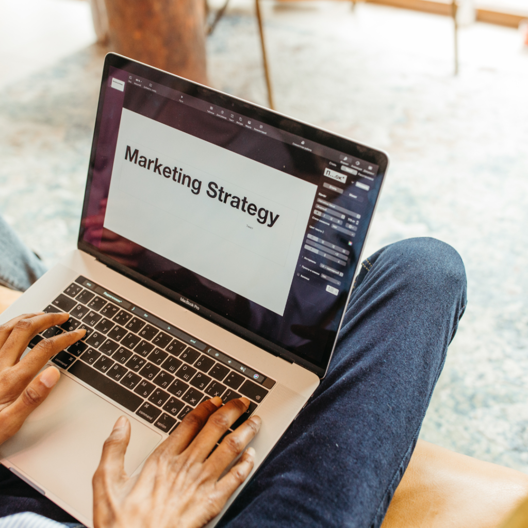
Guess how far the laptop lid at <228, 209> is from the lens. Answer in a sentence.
The laptop lid at <228, 209> lies at roughly 74.4cm from the camera.
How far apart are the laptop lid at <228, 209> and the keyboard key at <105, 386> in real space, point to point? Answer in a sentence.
A straight line from the laptop lid at <228, 209> to the keyboard key at <105, 386> would be 24.2cm long.
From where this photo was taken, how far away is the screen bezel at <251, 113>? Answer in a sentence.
The distance from the camera to the screen bezel at <251, 113> is 70.9cm.
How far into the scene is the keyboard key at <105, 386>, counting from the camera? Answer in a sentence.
The keyboard key at <105, 386> appears at a camera distance of 75.2cm.
